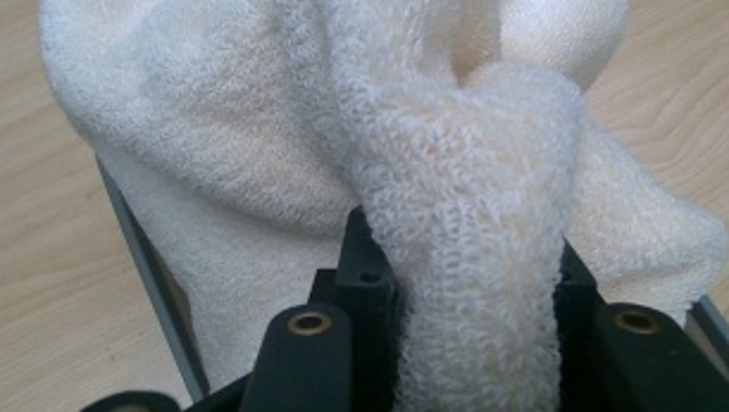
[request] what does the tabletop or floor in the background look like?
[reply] light wood grain
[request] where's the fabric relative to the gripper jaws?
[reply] bunched up between them
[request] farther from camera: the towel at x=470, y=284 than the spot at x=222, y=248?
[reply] no
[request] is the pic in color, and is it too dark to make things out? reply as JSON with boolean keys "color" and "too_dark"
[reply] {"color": true, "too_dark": false}
